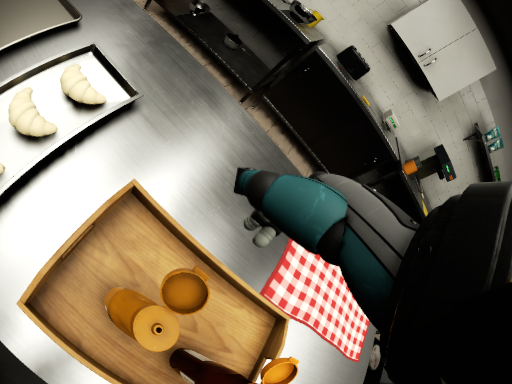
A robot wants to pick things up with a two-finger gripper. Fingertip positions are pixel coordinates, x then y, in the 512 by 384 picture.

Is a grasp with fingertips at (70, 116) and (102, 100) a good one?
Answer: No

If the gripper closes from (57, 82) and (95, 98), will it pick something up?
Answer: No

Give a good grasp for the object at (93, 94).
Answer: [[55, 95], [93, 82]]

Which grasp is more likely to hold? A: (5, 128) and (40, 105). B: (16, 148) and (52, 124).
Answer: A

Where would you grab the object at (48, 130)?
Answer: [[6, 130], [41, 107]]

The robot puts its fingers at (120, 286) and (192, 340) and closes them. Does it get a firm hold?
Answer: Yes

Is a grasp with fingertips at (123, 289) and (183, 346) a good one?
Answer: Yes

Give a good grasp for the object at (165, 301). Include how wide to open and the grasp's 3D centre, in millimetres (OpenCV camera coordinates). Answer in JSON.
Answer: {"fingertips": [[135, 287], [189, 325]], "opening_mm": 58, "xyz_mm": [-78, 97, 166]}

